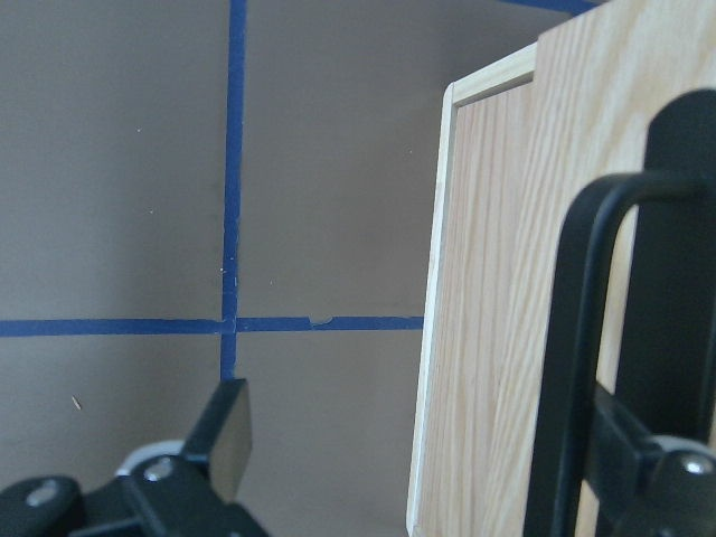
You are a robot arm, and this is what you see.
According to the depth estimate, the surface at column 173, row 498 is 9 cm from the camera.
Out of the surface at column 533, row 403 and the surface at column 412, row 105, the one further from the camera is the surface at column 412, row 105.
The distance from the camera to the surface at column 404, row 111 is 35 cm.
